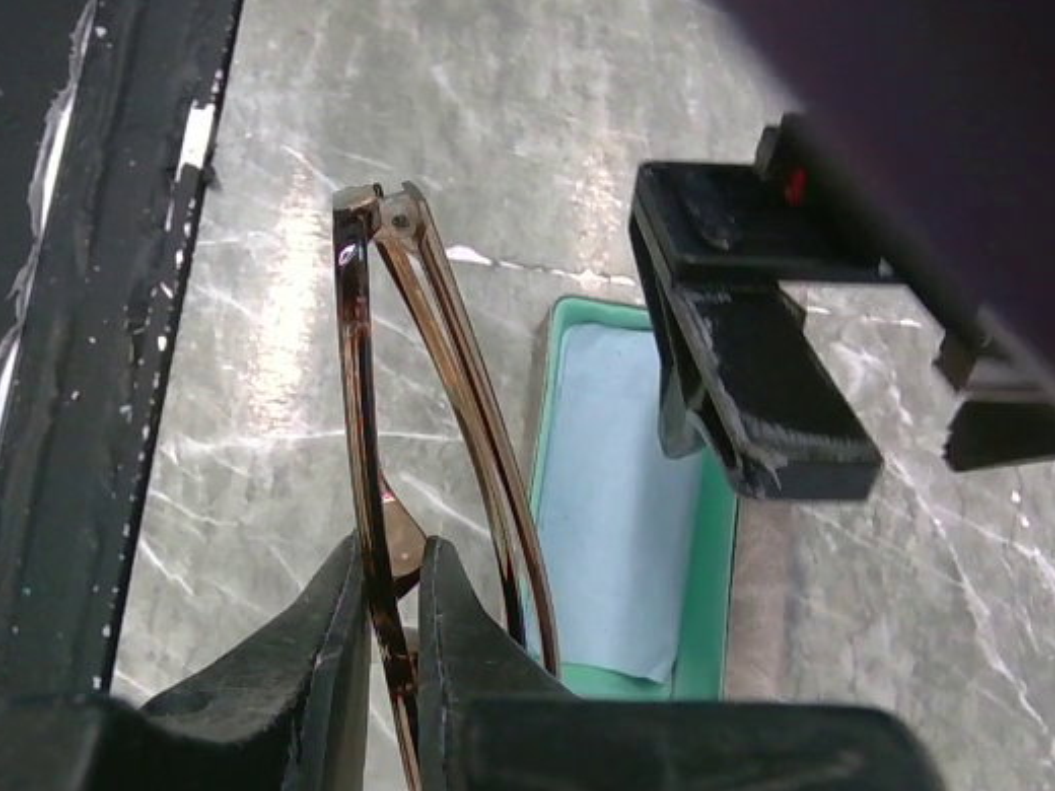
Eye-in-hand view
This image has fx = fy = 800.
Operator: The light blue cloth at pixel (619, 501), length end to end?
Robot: I'd put the light blue cloth at pixel (619, 501) at 14.1 cm.
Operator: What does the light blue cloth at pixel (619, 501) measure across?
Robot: Approximately 6.3 cm.
